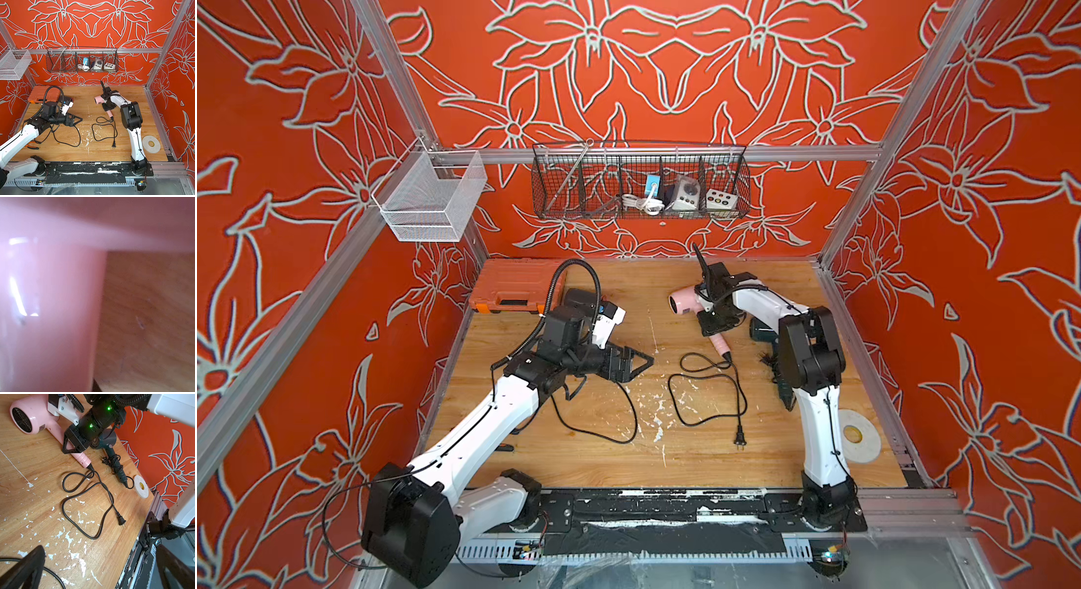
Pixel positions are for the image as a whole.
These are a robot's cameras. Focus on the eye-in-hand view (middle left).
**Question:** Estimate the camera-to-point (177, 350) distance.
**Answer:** 4.3 inches

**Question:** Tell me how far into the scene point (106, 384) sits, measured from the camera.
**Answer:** 4.1 inches

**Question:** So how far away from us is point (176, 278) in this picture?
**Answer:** 3.8 inches

